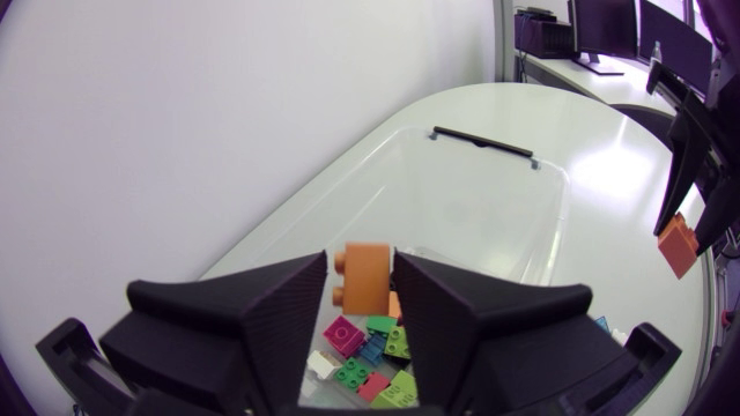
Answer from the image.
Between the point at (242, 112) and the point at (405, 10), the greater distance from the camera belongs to the point at (405, 10).
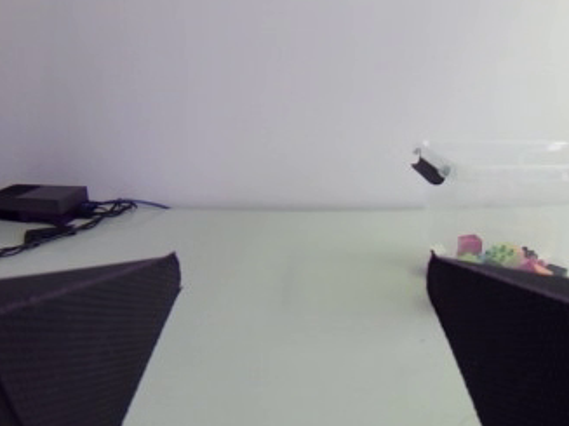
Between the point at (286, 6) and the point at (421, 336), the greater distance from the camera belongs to the point at (286, 6).
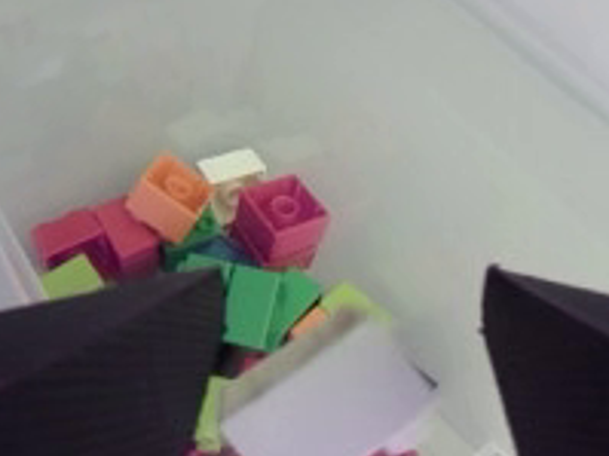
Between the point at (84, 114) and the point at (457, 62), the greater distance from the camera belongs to the point at (84, 114).
